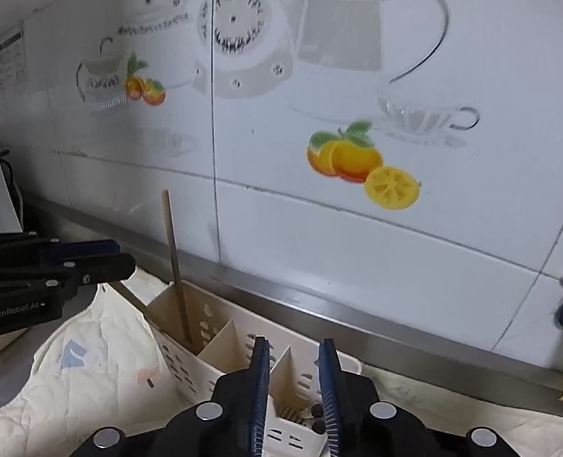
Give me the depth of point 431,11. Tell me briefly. Around 18.4 cm.
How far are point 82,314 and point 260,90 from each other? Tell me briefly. About 40.9 cm apart.
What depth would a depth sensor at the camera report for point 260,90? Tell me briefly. 27.4 cm, roughly.
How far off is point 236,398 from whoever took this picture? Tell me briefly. Somewhere near 8.3 cm.
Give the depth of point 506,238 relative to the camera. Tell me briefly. Estimated at 23.6 cm.
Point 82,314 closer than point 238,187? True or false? false
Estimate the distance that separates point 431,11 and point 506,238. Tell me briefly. roughly 18.9 cm
